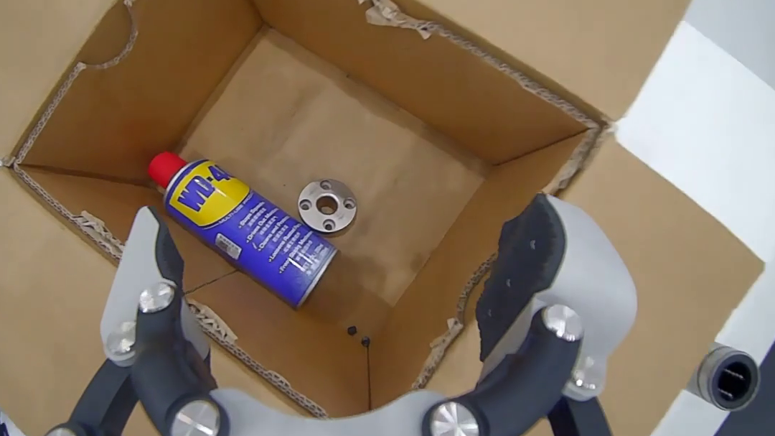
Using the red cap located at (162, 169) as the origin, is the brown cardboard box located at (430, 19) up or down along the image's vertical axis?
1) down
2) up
2
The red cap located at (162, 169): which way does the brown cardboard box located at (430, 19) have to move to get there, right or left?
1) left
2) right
1
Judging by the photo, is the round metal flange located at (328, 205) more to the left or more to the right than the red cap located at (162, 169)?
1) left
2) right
2
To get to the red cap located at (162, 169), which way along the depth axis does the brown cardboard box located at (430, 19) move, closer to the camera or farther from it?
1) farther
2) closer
1
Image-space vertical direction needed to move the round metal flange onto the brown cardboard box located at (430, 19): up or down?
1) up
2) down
1
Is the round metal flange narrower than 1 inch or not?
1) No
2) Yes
1
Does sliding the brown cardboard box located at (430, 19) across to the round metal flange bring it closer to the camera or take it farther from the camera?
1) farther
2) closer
1
